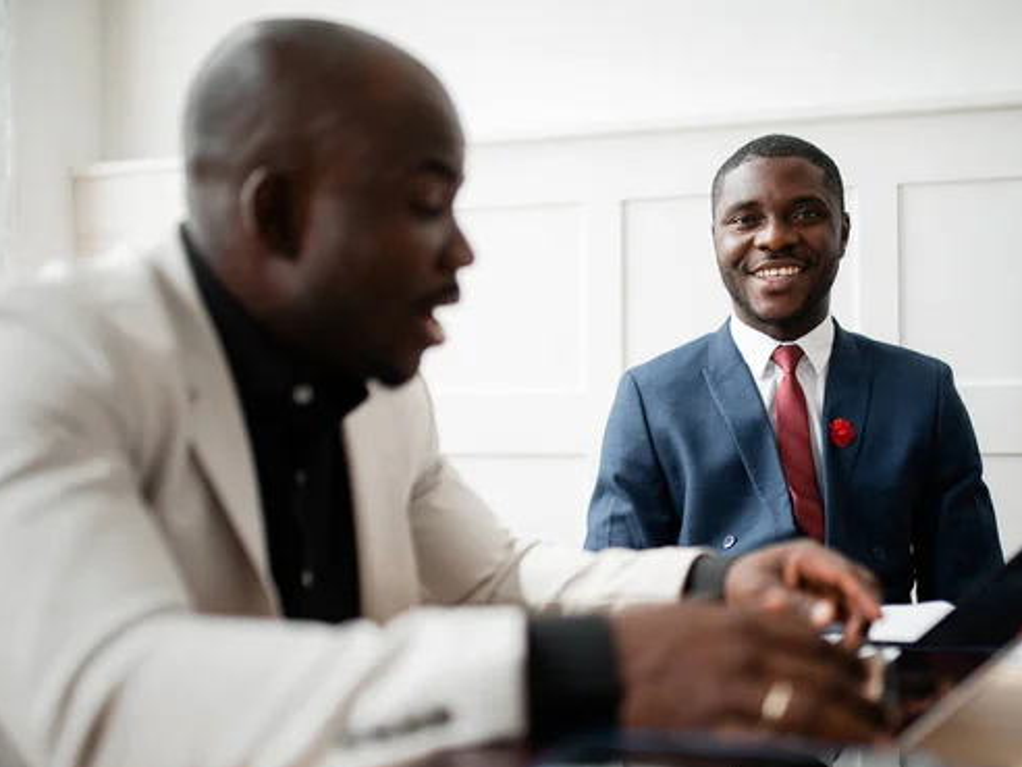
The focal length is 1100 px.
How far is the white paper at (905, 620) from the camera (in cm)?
111.4
